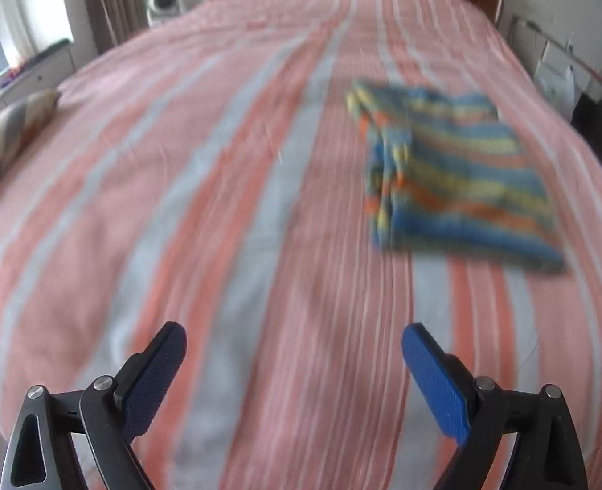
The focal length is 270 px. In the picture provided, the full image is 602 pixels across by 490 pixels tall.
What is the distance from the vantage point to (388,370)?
0.413ft

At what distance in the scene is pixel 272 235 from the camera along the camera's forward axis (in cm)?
17.1

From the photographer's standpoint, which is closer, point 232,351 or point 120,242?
point 232,351

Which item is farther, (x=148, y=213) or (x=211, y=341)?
(x=148, y=213)

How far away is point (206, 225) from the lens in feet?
0.574

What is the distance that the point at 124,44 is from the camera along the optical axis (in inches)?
22.73

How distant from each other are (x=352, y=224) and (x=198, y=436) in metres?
0.154

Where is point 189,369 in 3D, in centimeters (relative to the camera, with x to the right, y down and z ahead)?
(-5.8, 6.4, 12.4)

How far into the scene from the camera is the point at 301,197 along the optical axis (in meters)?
0.190

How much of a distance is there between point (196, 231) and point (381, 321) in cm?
12.7

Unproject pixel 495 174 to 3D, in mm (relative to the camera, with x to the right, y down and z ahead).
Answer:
(176, -63, 198)

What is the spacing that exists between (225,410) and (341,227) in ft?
0.416

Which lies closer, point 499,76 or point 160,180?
point 160,180

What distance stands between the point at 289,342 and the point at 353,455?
6.8 cm

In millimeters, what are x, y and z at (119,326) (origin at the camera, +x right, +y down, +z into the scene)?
(-108, 49, 134)

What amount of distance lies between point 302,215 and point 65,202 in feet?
0.732

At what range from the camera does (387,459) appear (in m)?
0.100

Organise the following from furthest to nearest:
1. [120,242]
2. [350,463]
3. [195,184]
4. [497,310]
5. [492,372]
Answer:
[195,184] → [120,242] → [497,310] → [492,372] → [350,463]

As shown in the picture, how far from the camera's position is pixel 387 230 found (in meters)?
0.171

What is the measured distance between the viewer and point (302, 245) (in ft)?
0.549

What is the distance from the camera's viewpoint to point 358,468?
0.322 ft

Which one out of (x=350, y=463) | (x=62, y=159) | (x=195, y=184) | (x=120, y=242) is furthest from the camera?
(x=62, y=159)

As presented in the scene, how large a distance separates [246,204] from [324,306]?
0.089 meters
